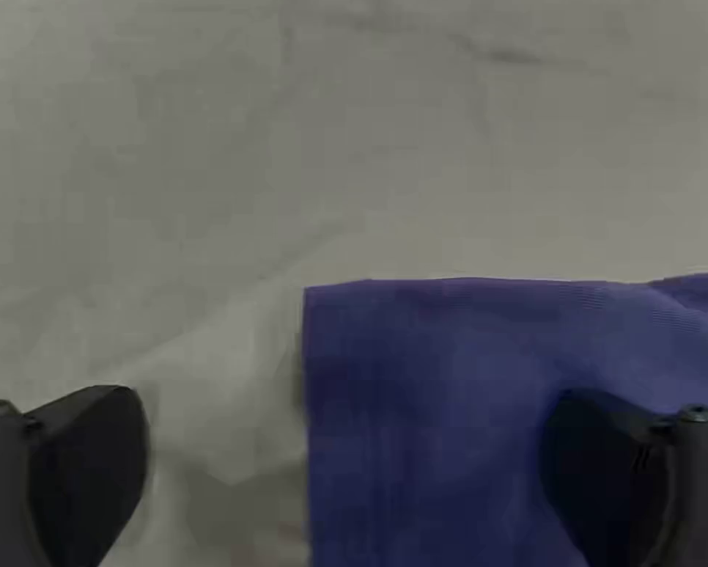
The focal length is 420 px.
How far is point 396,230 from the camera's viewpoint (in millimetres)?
106

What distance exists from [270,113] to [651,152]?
0.129 meters

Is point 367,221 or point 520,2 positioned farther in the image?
point 520,2

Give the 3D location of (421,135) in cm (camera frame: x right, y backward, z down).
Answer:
(2.0, -11.5, -4.3)

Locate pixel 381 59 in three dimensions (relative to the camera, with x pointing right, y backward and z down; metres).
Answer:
(0.010, -0.125, -0.074)

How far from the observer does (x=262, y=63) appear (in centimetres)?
12.6

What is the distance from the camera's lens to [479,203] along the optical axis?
0.108 m

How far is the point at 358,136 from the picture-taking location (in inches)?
4.54

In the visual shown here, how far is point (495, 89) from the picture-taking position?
12.1 cm

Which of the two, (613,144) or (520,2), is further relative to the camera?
(520,2)

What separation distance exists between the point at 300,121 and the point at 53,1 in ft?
0.586

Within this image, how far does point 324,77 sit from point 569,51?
95 millimetres

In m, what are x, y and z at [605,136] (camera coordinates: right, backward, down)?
(0.083, -0.115, -0.044)

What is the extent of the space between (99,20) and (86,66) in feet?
0.103

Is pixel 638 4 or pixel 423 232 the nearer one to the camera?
pixel 423 232

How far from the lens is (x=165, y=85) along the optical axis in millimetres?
127

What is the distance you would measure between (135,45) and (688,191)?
0.215m

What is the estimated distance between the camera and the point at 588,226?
0.346 ft

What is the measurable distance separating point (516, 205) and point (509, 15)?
8.9 cm

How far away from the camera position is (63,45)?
0.449 ft

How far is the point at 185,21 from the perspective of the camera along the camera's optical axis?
13.5cm
